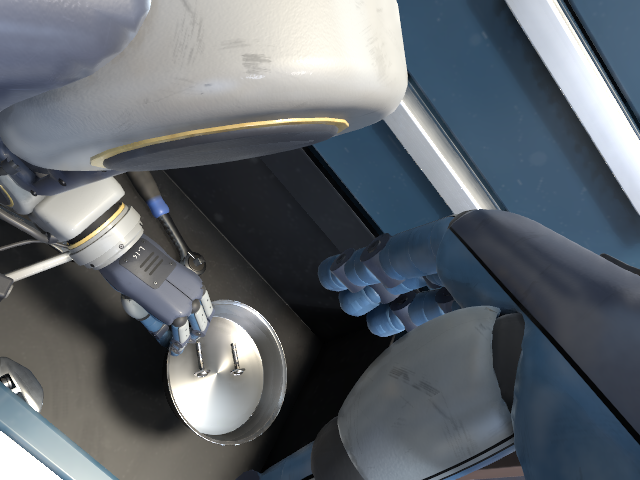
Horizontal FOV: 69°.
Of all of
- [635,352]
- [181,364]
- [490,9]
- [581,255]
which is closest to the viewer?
[635,352]

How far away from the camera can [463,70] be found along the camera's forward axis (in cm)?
39.7

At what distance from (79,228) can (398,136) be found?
276 millimetres

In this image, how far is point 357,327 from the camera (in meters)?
0.721

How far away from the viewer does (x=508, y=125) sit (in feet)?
1.342

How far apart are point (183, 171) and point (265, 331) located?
270 millimetres

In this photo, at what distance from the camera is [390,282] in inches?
5.99

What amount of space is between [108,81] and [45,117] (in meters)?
0.016

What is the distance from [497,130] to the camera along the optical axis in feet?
1.362

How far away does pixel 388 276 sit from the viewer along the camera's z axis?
15.1 centimetres

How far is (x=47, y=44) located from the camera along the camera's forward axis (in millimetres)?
65

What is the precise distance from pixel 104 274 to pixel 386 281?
1.073 ft

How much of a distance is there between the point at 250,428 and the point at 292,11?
0.492m

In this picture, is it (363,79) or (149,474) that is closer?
(363,79)

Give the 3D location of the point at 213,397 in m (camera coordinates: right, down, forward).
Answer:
(-0.114, 0.169, 0.501)

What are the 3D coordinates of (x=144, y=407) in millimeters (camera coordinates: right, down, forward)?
(-200, 191, 534)

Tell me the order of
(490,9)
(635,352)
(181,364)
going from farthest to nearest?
1. (181,364)
2. (490,9)
3. (635,352)

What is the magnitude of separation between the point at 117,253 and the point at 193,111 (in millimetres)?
346

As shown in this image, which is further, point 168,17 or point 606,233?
point 606,233

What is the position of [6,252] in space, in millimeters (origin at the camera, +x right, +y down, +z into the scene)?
(-333, 13, 497)

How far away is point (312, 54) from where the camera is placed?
0.268 feet

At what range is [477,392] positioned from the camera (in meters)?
0.073

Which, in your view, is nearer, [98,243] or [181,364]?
[98,243]
